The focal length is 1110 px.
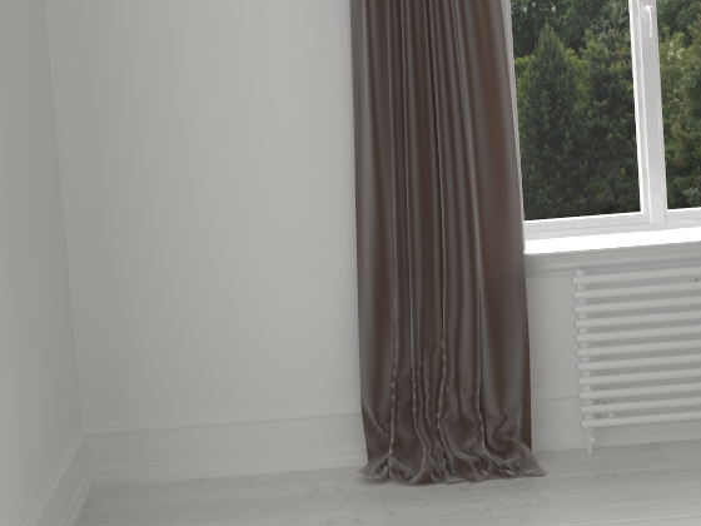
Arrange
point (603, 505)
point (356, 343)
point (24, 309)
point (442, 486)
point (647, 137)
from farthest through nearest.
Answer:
point (647, 137), point (356, 343), point (442, 486), point (603, 505), point (24, 309)

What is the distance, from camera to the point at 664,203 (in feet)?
13.6

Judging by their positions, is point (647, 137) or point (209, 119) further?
point (647, 137)

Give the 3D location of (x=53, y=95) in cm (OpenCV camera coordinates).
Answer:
(-98, -55, 358)

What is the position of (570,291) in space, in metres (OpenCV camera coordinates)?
(0.73, 0.09, 3.81)

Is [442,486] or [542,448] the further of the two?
[542,448]

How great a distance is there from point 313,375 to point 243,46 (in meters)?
1.12

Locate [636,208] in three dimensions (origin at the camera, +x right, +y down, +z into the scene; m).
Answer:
(1.05, -0.20, 4.16)

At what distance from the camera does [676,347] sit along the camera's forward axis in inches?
147

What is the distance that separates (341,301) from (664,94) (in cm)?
144

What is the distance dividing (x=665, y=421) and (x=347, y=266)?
1158mm

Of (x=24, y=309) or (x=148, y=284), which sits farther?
(x=148, y=284)

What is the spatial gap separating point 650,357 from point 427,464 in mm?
826

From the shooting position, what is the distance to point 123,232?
3655 millimetres

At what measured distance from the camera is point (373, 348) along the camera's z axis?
367 centimetres

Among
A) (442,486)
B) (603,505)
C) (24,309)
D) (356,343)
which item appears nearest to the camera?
(24,309)

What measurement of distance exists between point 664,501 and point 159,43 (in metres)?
2.09

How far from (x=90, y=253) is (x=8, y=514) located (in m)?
1.20

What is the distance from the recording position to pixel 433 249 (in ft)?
11.9

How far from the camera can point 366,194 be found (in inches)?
143

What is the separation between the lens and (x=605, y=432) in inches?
152

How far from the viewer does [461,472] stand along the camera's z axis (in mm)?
3572

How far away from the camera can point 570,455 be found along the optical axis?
149 inches
